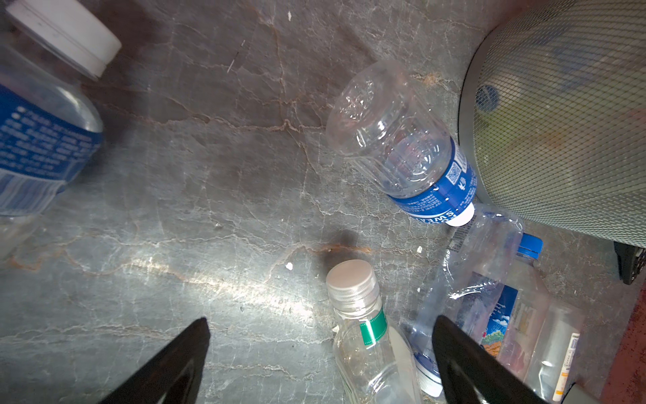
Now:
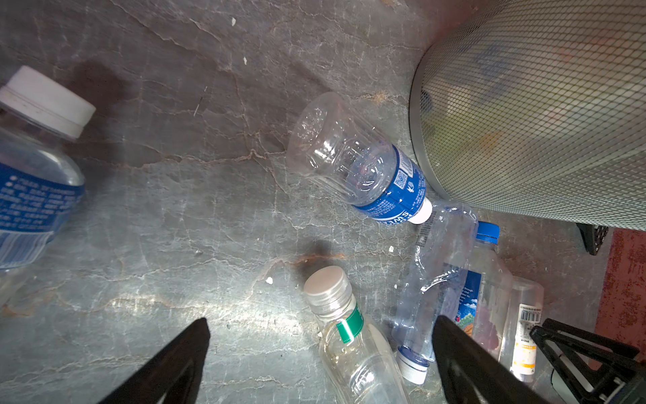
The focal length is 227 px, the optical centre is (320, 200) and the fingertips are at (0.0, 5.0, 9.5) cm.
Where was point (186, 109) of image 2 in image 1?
[220, 64]
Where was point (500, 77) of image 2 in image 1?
[578, 69]
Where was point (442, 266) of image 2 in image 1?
[472, 275]
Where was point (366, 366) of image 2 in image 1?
[386, 374]
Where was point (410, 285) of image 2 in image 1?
[434, 291]
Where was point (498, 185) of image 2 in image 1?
[556, 193]
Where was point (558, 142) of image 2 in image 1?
[642, 150]
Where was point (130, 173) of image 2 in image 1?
[153, 128]
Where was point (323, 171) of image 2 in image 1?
[371, 152]
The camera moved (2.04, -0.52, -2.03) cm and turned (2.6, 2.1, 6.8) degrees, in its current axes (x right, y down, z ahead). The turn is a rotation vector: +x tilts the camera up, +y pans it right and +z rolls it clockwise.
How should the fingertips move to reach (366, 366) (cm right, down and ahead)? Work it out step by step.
Same point in image 1: (386, 374)
Lens distortion: small
Corrected for the turn = (386, 374) rotated by (-2.6, -2.1, -6.8) degrees = (400, 380)
Shift in x = 400 - 366 = 34 px
Pixels from centre = 400 - 320 = 80 px
Depth = (focal length × move right - pixels from centre × move ahead) / shift = (227 × 2.04 - 80 × (-2.03)) / 34 = (463.08 - (-162.4)) / 34 = 625.48 / 34 = 18.4 cm
Right of the camera ≈ 3.8 cm
Down from the camera ≈ 12.7 cm
Offset = (right, down, depth) - fingertips = (3.8, 12.7, 18.4) - (0.0, 5.0, 9.5) = (3.8, 7.7, 8.9) cm
Between the fingers? no
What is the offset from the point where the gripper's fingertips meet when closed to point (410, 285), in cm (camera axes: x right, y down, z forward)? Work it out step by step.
Same point in image 1: (434, 291)
Lens distortion: small
Corrected for the turn = (434, 291) rotated by (-2.6, -2.1, -6.8) degrees = (436, 288)
Shift in x = 436 - 410 = 26 px
Pixels from centre = 436 - 320 = 116 px
Depth = (focal length × move right - pixels from centre × move ahead) / shift = (227 × 2.04 - 116 × (-2.03)) / 26 = (463.08 - (-235.48)) / 26 = 698.56 / 26 = 26.9 cm
Right of the camera ≈ 10.6 cm
Down from the camera ≈ 9.5 cm
Offset = (right, down, depth) - fingertips = (10.6, 9.5, 26.9) - (0.0, 5.0, 9.5) = (10.6, 4.5, 17.4) cm
Between the fingers? no
